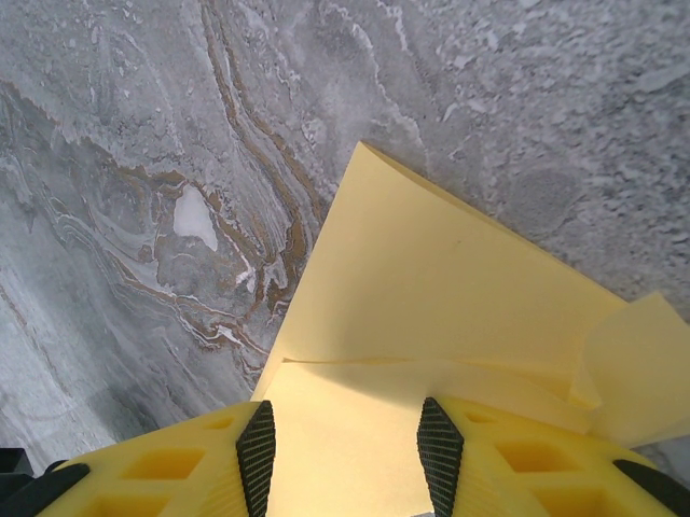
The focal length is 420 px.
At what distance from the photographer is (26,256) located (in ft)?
0.71

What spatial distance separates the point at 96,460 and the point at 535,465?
7.1cm

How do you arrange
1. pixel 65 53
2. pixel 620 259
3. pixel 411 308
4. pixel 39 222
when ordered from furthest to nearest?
pixel 39 222
pixel 65 53
pixel 411 308
pixel 620 259

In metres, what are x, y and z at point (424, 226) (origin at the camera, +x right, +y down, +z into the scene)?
(0.015, -0.006, 0.084)

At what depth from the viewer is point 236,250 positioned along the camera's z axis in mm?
120

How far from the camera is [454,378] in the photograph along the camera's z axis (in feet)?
0.28

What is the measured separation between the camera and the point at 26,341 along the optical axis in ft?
0.81

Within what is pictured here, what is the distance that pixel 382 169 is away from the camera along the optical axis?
8.7 cm

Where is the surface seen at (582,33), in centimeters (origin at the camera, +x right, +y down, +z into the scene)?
(3.6, -3.4, 6.3)

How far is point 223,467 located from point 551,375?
5.8 centimetres

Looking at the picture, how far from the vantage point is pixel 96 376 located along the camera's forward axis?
19.9 cm

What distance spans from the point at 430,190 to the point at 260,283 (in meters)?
0.06

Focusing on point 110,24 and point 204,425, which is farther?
point 110,24

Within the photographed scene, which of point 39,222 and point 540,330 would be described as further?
point 39,222

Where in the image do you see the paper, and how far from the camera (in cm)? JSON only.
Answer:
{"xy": [431, 291], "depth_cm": 8.5}

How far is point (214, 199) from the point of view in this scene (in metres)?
0.12

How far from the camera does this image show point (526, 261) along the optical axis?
2.92 inches

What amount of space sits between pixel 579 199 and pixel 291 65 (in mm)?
67
